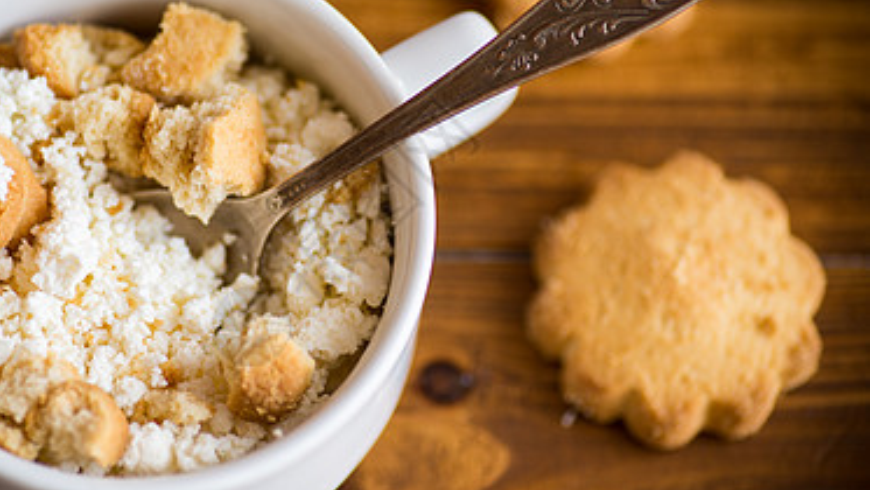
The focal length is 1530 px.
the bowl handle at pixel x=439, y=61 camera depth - 30.4cm
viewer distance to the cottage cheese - 29.5cm
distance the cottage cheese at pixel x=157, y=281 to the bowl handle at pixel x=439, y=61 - 7.1cm
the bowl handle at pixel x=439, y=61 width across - 2.5cm
